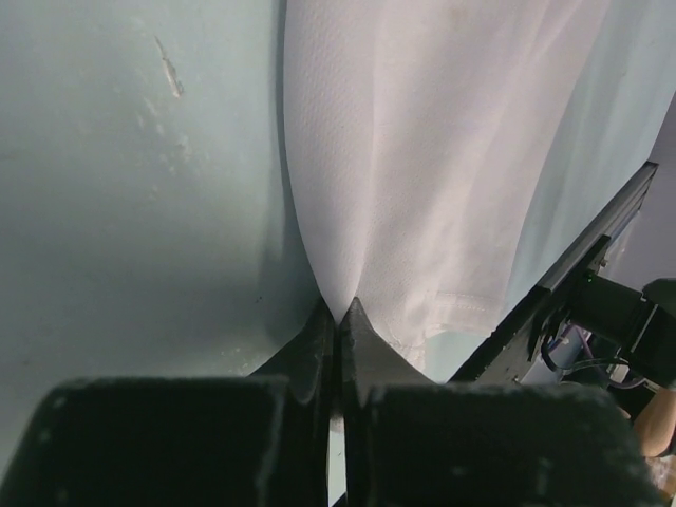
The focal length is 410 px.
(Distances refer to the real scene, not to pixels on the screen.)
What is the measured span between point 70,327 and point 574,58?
0.259 meters

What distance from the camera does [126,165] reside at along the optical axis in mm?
85

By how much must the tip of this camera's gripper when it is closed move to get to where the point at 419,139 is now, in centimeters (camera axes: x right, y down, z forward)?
(3.1, -6.1, 0.3)

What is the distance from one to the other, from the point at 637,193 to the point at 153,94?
69.5 centimetres

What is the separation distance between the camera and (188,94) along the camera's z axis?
0.089 m

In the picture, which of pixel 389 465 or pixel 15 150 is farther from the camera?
pixel 15 150

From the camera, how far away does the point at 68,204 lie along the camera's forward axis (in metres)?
0.080

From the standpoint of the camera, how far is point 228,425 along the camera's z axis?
1.28 inches

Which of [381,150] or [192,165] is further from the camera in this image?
[381,150]

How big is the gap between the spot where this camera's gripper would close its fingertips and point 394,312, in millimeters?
37

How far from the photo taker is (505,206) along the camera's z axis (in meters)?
0.227

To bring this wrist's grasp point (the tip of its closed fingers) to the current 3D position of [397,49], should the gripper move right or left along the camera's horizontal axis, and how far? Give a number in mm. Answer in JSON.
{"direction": "right", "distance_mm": 19}

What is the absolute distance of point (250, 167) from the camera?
0.108m

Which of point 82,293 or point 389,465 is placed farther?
point 82,293

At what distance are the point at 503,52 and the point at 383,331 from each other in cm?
12.6

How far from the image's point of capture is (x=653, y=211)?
0.665m

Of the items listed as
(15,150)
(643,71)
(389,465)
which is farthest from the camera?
(643,71)

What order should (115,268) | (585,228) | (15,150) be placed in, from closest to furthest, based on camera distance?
(15,150) < (115,268) < (585,228)

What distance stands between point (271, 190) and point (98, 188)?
4.4 centimetres

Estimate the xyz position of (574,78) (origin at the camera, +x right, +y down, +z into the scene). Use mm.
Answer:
(130, -100, 229)

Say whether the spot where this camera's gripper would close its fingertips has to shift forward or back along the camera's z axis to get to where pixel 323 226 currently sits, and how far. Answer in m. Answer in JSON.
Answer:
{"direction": "back", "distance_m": 0.019}

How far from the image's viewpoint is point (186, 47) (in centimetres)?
8.5

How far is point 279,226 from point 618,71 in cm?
32.3

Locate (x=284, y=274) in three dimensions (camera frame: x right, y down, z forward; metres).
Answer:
(-0.018, 0.006, 0.132)

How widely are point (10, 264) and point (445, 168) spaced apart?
145 mm

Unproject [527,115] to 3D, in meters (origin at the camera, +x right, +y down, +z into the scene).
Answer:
(0.097, -0.074, 0.213)

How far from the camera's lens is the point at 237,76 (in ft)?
0.313
